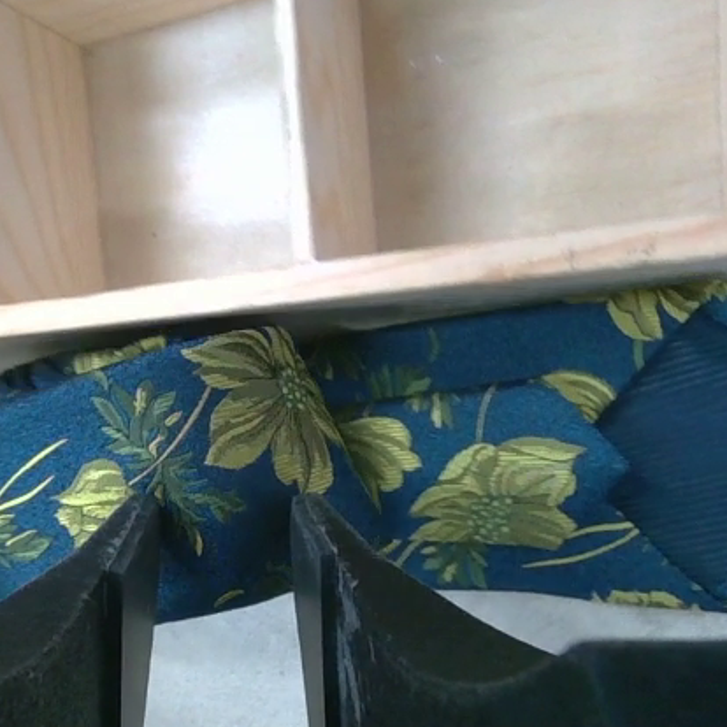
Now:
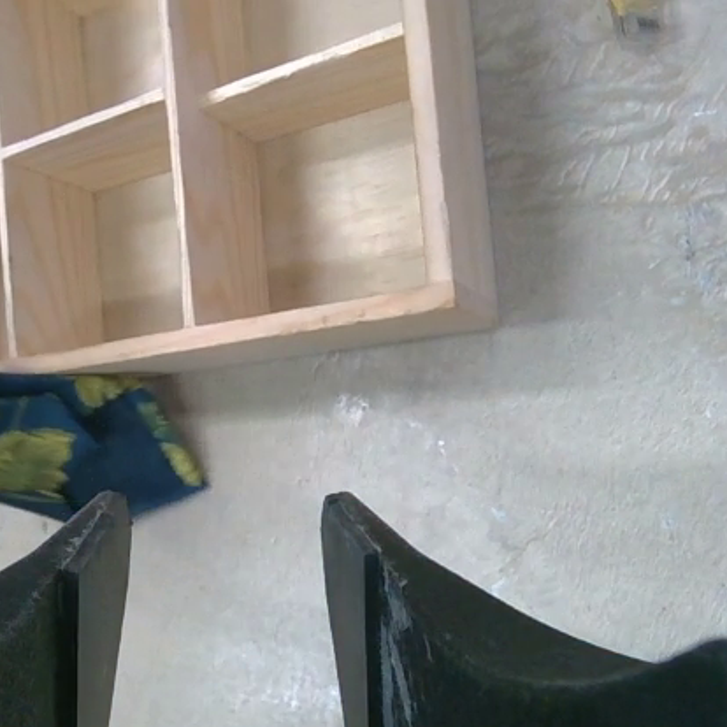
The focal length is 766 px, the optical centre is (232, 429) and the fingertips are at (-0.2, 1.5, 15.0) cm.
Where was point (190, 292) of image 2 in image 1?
[305, 203]
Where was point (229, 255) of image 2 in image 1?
[339, 144]
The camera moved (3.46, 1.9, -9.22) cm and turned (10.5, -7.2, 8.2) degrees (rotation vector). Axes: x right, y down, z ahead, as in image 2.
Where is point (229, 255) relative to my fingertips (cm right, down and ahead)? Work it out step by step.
Match in image 1: (339, 144)
Lens distortion: small
With the camera's turn undone = (339, 144) rotated by (-10.5, 7.2, -8.2) degrees = (400, 272)
Shift in x = 400 - 229 = 171 px
Pixels from centre = 400 - 232 = 168 px
Depth = (focal length * move right - pixels from centre * move ahead) / shift = (766 * 3.46 - 168 * (-9.22)) / 171 = (2650.36 - (-1548.96)) / 171 = 4199.32 / 171 = 24.6 cm
Right of the camera = (x - centre x) * depth / focal length = (229 - 232) * 24.6 / 766 = -0.1 cm
Down from the camera = (y - centre y) * depth / focal length = (255 - 429) * 24.6 / 766 = -5.6 cm
From the fingertips = (right, down, depth) - fingertips = (-0.1, -5.6, 24.6) - (-0.2, 1.5, 15.0) = (0.1, -7.1, 9.6) cm
Between the fingers? no
